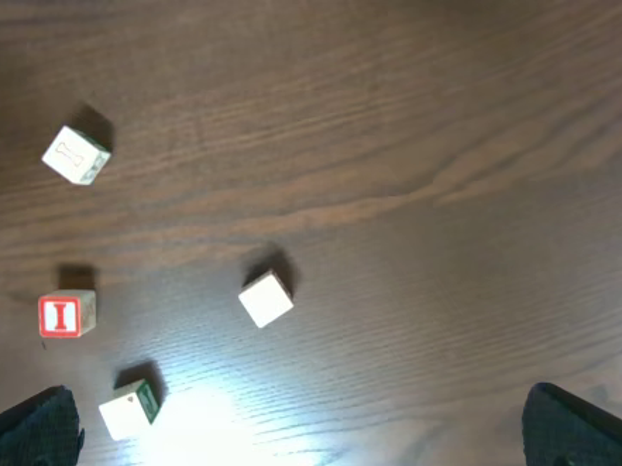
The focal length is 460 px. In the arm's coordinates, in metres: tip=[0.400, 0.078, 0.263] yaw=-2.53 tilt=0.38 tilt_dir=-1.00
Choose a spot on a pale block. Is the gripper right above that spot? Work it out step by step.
Pale block: pixel (264, 297)
Going straight down, the gripper lands at: (289, 278)
Offset right in the picture ~ -0.018 m
Offset up in the picture ~ -0.010 m
Picture right, in the arm's axes = (cos(yaw), sin(yaw)) = (cos(-2.53), sin(-2.53)) = (-0.819, -0.574)
Picture up, in the arm's axes = (-sin(yaw), cos(yaw)) = (0.574, -0.819)
Move = offset right * picture right + offset up * picture up = -0.018 * (-0.819, -0.574) + (-0.010) * (0.574, -0.819) = (0.009, 0.019) m
Goal = tip + move = (0.400, 0.078) + (0.009, 0.019) = (0.409, 0.097) m
Length of the move = sqrt(0.009**2 + 0.019**2) = 0.021 m
Lined up (within 0.02 m)? 0.021 >= 0.02, so no
